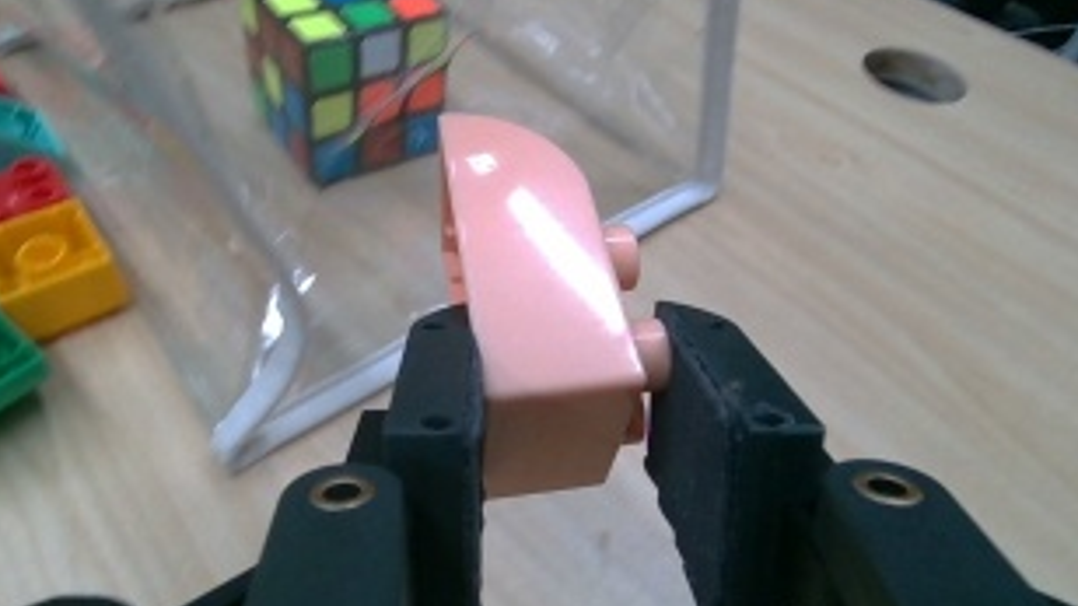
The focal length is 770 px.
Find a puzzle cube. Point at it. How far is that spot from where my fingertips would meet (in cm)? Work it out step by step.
Where the fingertips would meet: at (563, 356), depth ≈ 11.2 cm
Puzzle cube: at (341, 19), depth ≈ 24.9 cm
Forward = object depth - fingertip depth = 24.9 - 11.2 = 13.7 cm
Right of the fingertips ≈ -6.2 cm
Down from the fingertips ≈ -10.2 cm
Total distance = √(forward² + right² + down²) = √(13.7² + (-6.2)² + (-10.2)²) = 18.2 cm
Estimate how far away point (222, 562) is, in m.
0.187
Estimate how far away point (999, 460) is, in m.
0.224
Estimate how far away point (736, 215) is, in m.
0.289
